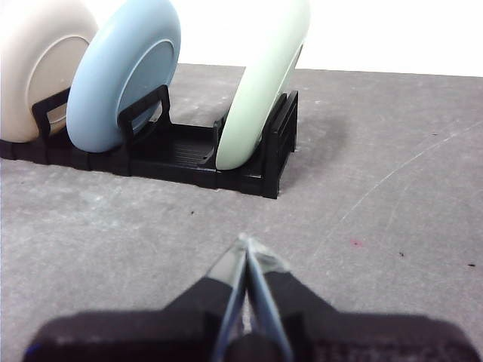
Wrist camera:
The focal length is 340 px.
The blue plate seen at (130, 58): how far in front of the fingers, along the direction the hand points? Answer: 232 mm
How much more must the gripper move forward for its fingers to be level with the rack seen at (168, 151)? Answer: 316 mm
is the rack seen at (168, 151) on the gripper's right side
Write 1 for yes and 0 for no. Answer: 0
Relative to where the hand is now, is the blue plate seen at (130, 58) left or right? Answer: Left
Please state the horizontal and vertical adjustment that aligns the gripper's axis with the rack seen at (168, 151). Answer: 103 mm left / 54 mm down
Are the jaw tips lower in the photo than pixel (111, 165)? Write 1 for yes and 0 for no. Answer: 1
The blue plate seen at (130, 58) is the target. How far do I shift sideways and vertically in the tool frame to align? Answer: 112 mm left / 63 mm up
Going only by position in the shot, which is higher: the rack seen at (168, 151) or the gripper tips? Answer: The rack seen at (168, 151)
